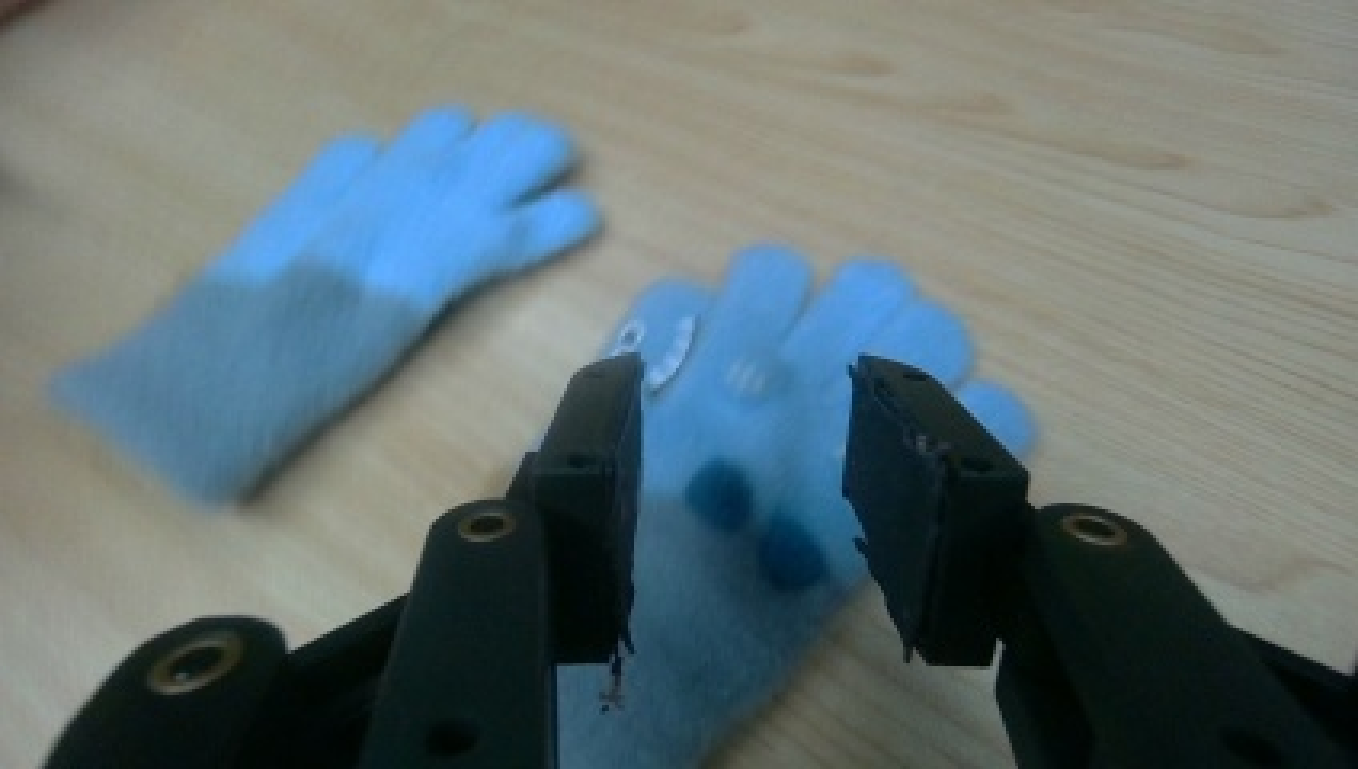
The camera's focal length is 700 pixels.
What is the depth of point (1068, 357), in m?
0.159
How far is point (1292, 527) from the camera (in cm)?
13.6
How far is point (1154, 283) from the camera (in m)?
0.167
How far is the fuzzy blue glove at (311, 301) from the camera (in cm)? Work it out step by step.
Physical span: about 12.9 cm
Opposite edges: (119, 446), (549, 122)
Span in pixels = sqrt((549 - 119)^2 + (446 - 122)^2) = 538 px
Depth = focal length * physical span / span in pixels = 700 * 12.9 / 538 = 16.8 cm
